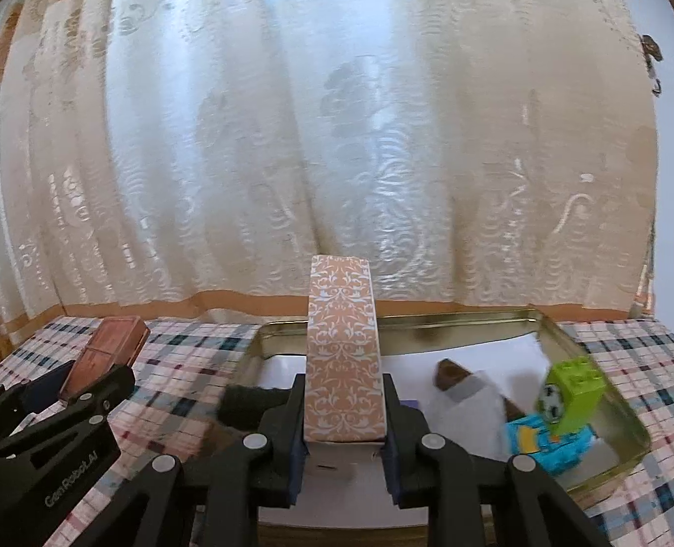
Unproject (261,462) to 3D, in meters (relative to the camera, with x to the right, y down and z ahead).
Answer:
(-0.020, 0.049, 0.067)

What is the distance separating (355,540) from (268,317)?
31.9cm

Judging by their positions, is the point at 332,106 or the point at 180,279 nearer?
the point at 332,106

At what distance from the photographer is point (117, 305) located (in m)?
0.429

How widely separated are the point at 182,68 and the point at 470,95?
359 millimetres

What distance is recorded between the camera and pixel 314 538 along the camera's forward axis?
93mm

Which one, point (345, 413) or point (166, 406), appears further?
point (166, 406)

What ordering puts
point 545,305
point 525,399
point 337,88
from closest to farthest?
point 525,399 → point 337,88 → point 545,305

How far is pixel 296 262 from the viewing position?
35.2 cm

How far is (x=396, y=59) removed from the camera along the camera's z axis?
0.786ft

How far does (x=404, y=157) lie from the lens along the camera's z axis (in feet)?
0.911

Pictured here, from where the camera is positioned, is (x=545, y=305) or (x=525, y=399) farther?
(x=545, y=305)

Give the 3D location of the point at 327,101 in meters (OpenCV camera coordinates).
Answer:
(-0.010, -0.179, 0.279)

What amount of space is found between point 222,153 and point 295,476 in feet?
1.121

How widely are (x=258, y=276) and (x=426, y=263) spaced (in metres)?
0.201

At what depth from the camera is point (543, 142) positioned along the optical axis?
0.245m

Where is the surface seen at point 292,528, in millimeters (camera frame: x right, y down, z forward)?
(-20, 106, 94)

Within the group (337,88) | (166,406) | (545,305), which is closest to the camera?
(166,406)

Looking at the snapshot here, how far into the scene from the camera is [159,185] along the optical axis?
1.138ft

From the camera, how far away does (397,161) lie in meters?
0.281

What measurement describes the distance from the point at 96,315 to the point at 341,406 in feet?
1.917

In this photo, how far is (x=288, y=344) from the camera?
287 millimetres

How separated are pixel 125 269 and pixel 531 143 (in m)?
0.561
